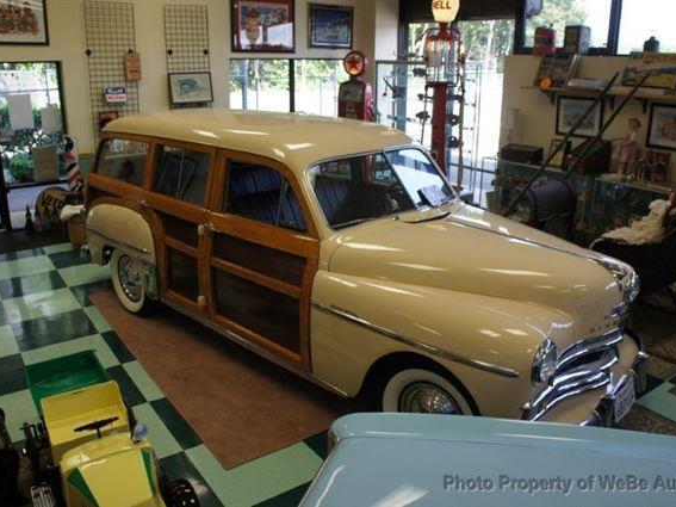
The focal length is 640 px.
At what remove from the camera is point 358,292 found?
10.8 feet

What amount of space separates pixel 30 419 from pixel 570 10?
250 inches

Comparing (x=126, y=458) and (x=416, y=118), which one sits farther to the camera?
(x=416, y=118)

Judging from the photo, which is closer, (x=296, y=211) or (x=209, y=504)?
(x=209, y=504)

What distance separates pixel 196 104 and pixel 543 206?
14.9 ft

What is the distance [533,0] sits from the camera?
7201 mm

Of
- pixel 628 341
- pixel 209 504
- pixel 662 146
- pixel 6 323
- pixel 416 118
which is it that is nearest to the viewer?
pixel 209 504

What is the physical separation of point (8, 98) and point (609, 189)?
6.45 metres

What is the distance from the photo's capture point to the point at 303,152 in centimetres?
375

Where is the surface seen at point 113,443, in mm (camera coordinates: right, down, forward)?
(-908, 768, 2587)

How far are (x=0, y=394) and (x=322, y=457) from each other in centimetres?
214

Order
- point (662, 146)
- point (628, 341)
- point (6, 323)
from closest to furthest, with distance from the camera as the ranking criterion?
point (628, 341) → point (6, 323) → point (662, 146)

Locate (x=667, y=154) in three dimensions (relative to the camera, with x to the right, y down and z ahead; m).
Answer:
(3.07, -0.92, 5.96)

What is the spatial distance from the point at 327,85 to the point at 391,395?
269 inches

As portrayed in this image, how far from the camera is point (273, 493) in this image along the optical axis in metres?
3.12

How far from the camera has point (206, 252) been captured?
416 centimetres

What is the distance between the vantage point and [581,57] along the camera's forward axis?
6.58m

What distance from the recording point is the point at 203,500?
121 inches

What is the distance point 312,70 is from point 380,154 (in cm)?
554

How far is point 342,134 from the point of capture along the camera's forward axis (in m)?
4.05

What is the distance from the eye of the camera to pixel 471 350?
284 centimetres

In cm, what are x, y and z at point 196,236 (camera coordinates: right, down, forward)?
(-95, -11, 429)
